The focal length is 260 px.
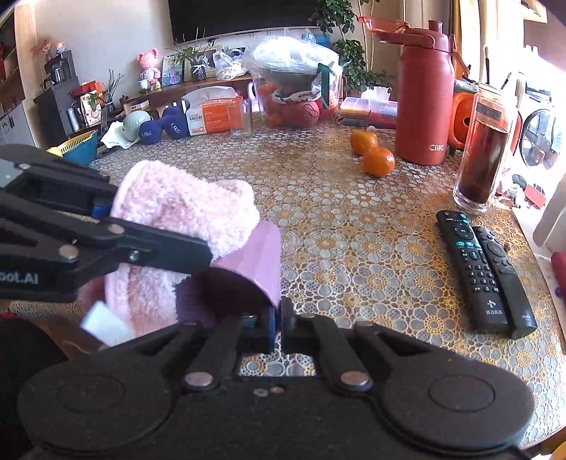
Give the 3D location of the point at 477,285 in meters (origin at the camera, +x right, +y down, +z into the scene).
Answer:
(0.190, 0.041, 0.197)

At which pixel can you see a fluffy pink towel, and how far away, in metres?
[184,209], 0.119 metres

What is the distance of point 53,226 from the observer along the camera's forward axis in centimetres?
6.6

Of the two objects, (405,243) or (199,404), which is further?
(405,243)

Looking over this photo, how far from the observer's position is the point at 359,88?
4.801 feet

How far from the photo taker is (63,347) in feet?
0.627

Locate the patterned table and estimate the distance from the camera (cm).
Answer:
[353,230], 29.4 cm

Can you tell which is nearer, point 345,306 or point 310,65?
point 345,306

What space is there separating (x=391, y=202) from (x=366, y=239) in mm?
92

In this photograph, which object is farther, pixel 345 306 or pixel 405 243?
pixel 405 243

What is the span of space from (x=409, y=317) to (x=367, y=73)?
5.884 ft

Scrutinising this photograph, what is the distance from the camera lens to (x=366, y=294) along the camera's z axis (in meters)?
0.228

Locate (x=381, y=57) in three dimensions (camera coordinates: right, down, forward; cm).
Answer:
(71.9, -128.5, 140.3)

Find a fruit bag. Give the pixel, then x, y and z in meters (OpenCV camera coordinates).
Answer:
[293, 88], at (0.033, -0.342, 0.516)

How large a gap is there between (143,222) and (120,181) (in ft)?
1.446

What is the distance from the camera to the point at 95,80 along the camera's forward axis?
1819 millimetres

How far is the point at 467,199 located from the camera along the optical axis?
304mm

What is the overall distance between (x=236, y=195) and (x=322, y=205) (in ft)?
0.703

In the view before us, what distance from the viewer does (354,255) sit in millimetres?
265

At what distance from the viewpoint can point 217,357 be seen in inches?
2.71

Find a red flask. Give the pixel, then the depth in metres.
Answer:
[424, 105], 0.350 metres

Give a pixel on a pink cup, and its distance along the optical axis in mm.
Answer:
(263, 253), 141 mm
